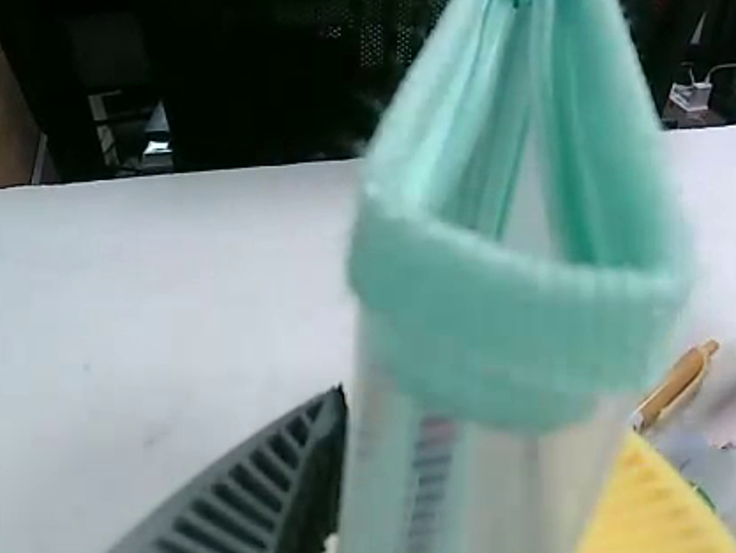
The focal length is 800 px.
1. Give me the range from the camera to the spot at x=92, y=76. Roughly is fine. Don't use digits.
One hundred sixty-seven centimetres.
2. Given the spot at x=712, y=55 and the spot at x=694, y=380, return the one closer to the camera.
The spot at x=694, y=380.
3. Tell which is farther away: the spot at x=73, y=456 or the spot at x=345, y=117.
The spot at x=345, y=117.
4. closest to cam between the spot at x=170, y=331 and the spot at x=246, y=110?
The spot at x=170, y=331.
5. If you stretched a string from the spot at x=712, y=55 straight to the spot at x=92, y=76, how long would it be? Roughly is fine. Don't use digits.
One hundred fifty-four centimetres.
